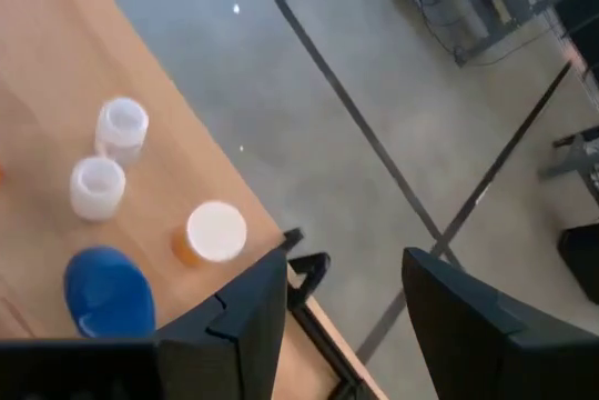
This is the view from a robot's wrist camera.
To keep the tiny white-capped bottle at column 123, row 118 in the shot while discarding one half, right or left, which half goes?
right
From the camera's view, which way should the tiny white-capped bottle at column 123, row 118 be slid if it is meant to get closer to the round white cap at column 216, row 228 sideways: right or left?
right
